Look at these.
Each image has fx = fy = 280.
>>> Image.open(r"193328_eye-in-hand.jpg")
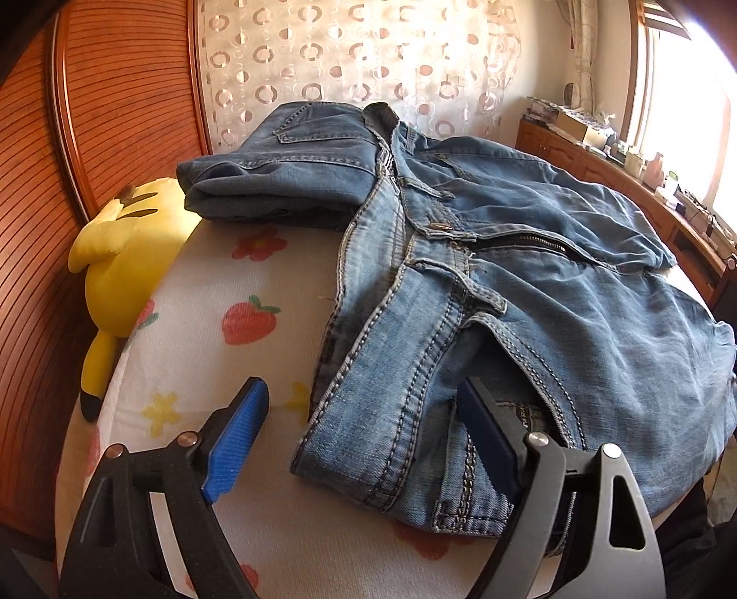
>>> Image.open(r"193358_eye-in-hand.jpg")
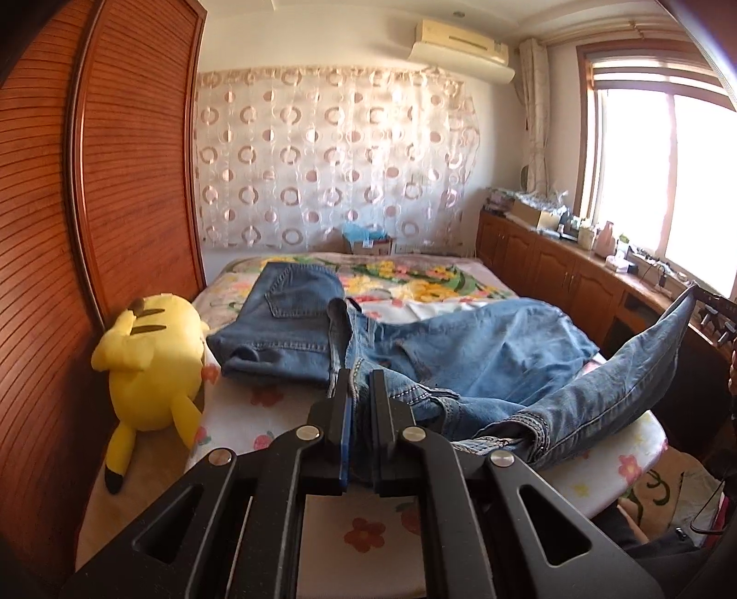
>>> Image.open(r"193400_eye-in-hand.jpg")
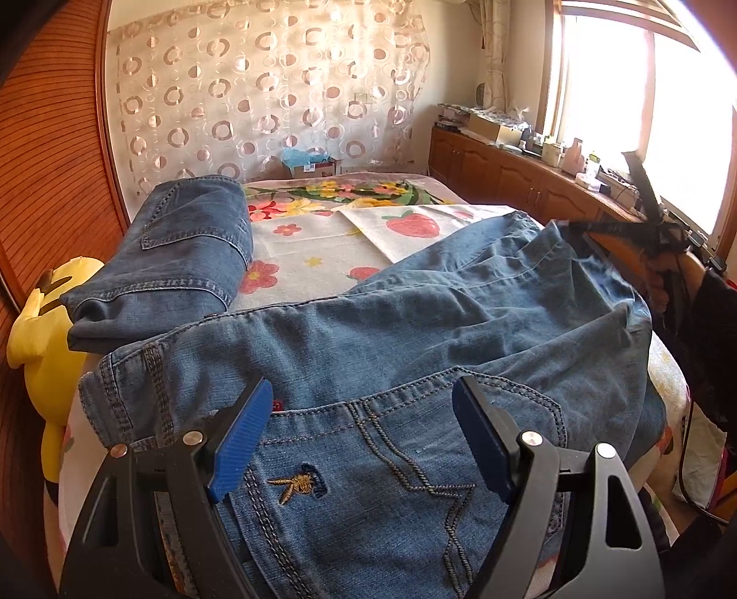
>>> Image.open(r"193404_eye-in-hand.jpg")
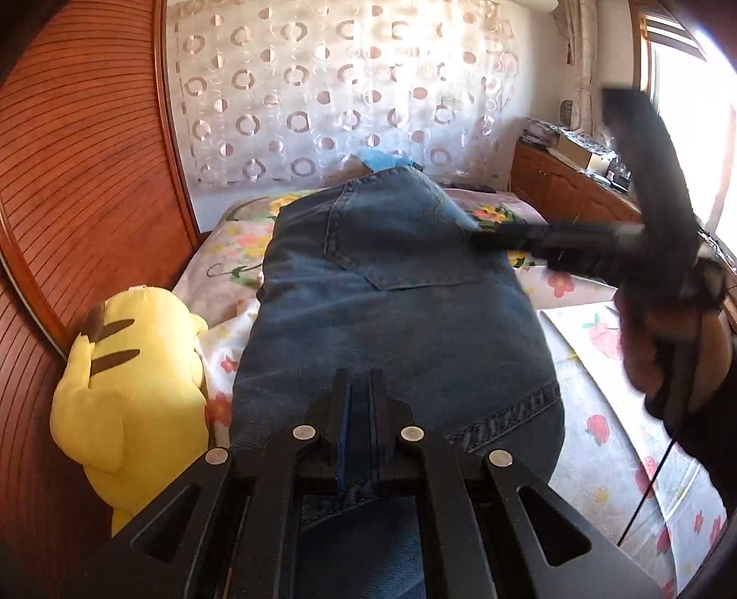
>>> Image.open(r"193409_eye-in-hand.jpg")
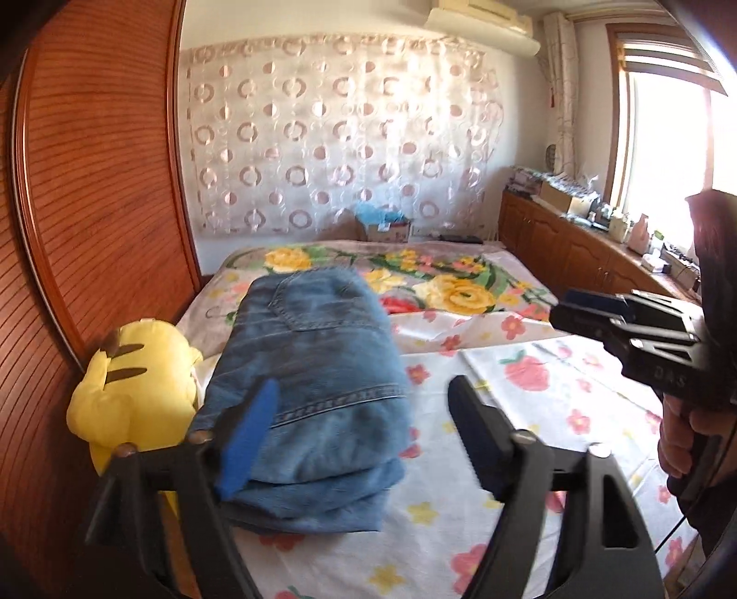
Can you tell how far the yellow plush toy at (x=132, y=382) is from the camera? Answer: 15.1 inches.
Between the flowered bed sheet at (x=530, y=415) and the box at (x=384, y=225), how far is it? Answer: 65.5 inches.
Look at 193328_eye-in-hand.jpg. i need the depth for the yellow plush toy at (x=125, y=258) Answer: 11.9 inches.
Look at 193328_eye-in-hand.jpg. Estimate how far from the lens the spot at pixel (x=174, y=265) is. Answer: 7.5 inches.
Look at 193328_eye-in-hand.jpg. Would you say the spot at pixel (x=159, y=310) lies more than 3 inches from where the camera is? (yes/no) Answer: Yes.
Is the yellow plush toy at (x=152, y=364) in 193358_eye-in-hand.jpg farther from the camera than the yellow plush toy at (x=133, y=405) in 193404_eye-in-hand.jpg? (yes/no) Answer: Yes.
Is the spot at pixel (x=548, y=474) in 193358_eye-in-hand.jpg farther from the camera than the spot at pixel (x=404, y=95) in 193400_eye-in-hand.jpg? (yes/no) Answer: No.
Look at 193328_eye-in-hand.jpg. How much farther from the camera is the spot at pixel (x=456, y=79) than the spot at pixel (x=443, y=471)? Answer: 52.4 inches.
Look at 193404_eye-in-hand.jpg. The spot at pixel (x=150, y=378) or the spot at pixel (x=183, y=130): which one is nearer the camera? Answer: The spot at pixel (x=150, y=378).
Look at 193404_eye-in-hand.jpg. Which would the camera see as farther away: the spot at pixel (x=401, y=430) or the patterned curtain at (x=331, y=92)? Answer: The patterned curtain at (x=331, y=92).
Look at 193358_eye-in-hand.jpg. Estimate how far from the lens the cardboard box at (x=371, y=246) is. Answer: 79.4 inches.
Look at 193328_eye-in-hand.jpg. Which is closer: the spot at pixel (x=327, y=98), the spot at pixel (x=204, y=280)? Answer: The spot at pixel (x=204, y=280).
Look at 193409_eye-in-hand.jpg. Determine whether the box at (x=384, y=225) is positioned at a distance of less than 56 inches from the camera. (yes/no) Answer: No.
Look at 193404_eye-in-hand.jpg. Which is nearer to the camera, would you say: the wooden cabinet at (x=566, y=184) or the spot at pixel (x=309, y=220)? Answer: The spot at pixel (x=309, y=220).
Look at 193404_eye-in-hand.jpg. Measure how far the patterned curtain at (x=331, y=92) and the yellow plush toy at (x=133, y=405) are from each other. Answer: 71.2 inches.
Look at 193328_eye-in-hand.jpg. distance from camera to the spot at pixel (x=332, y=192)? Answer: 6.7 inches.
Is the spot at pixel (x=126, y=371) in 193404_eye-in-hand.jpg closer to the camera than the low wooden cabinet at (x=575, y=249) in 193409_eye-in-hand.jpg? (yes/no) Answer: Yes.
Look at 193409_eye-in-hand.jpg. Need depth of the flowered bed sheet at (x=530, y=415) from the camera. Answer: 11.7 inches.
